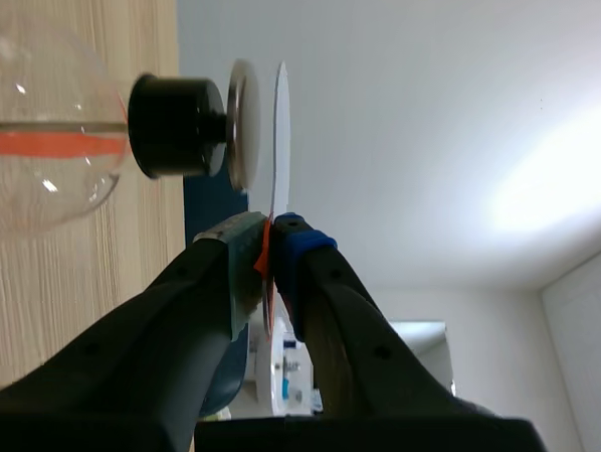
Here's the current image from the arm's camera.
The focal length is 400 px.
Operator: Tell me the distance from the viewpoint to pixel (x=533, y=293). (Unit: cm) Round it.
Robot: The depth is 280cm.
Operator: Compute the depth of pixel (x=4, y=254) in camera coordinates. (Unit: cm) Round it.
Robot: I'd say 23cm.
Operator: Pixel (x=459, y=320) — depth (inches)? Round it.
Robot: I'd say 109in.
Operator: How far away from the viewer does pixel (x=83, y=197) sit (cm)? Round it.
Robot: I'd estimate 31cm.
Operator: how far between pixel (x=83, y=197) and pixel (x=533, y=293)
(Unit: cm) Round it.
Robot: About 314cm.
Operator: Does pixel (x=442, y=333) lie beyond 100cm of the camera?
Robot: Yes
